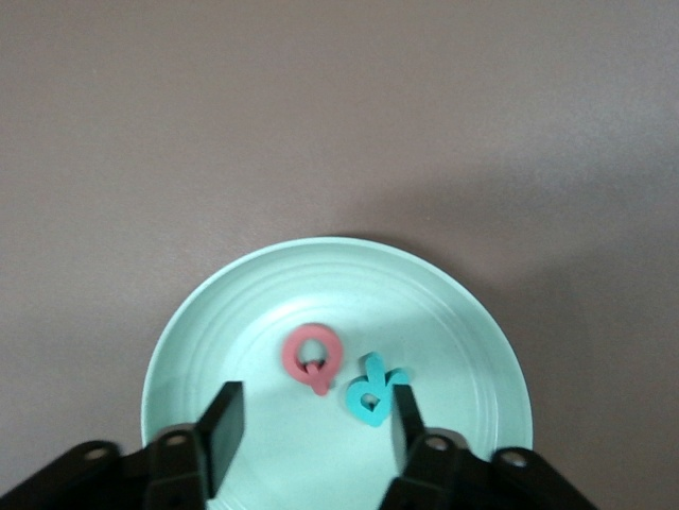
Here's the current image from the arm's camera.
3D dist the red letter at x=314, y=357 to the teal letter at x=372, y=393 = 37 millimeters
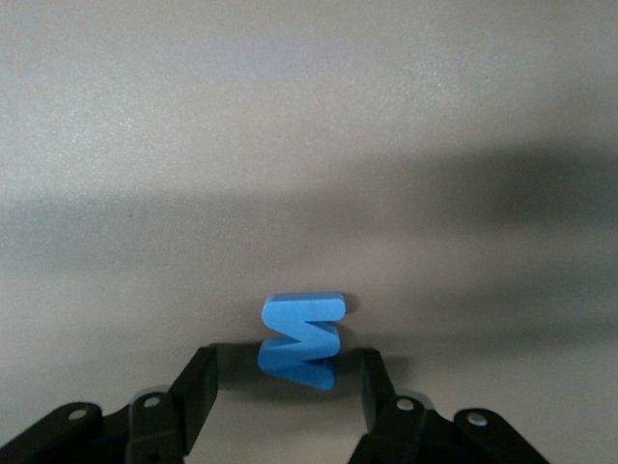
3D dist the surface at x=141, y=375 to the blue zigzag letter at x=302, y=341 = 71 millimeters
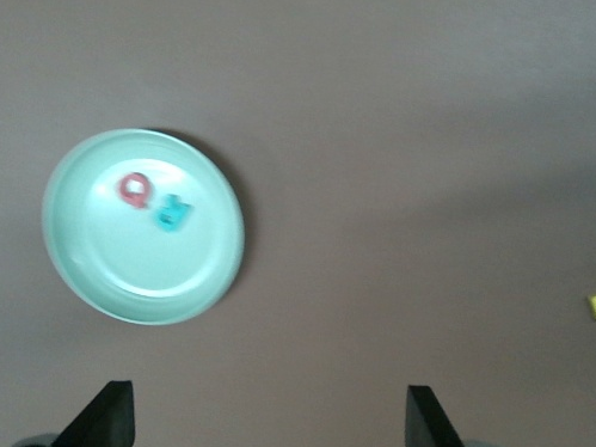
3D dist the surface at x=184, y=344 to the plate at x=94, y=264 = 129 millimeters
